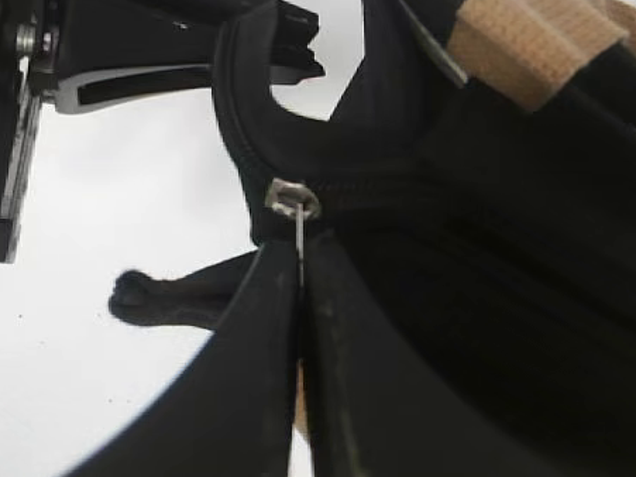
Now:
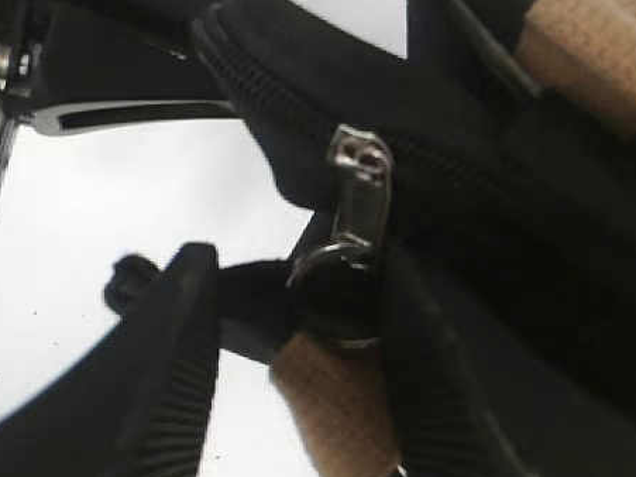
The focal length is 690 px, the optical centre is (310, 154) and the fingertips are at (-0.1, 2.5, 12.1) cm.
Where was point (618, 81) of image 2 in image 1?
[527, 61]
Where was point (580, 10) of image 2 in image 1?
[497, 8]
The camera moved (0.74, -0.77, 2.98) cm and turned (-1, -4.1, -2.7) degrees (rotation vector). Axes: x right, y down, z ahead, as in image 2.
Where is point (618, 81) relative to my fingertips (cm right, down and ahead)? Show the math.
Same point in image 1: (527, 61)
Lens distortion: small
Without the rotation = (527, 61) rotated by (1, 4.1, 2.7) degrees = (588, 58)
Shift in x = 588 - 618 = -30 px
Pixels from centre = 588 - 310 = 278 px
Depth = (focal length * move right - pixels from centre * move ahead) / shift = (690 * 0.74 - 278 * 2.98) / (-30) = (510.6 - 828.44) / (-30) = -317.84 / (-30) = 10.6 cm
Right of the camera = (x - centre x) * depth / focal length = (618 - 310) * 10.6 / 690 = 4.7 cm
Down from the camera = (y - centre y) * depth / focal length = (81 - 154) * 10.6 / 690 = -1.1 cm
Offset = (right, down, depth) - fingertips = (4.7, -1.1, 10.6) - (-0.1, 2.5, 12.1) = (4.8, -3.6, -1.5) cm
If I closed now, would that point be between the fingertips? no
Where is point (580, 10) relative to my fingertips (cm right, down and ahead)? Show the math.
Same point in image 1: (497, 8)
Lens distortion: small
Without the rotation = (497, 8) rotated by (1, 4.1, 2.7) degrees = (559, 2)
Shift in x = 559 - 580 = -21 px
Pixels from centre = 559 - 310 = 249 px
Depth = (focal length * move right - pixels from centre * move ahead) / shift = (690 * 0.74 - 249 * 2.98) / (-21) = (510.6 - 742.02) / (-21) = -231.42 / (-21) = 11.0 cm
Right of the camera = (x - centre x) * depth / focal length = (580 - 310) * 11.0 / 690 = 4.3 cm
Down from the camera = (y - centre y) * depth / focal length = (10 - 154) * 11.0 / 690 = -2.3 cm
Offset = (right, down, depth) - fingertips = (4.3, -2.3, 11.0) - (-0.1, 2.5, 12.1) = (4.4, -4.8, -1.1) cm
If I closed now, would that point be between the fingertips? no
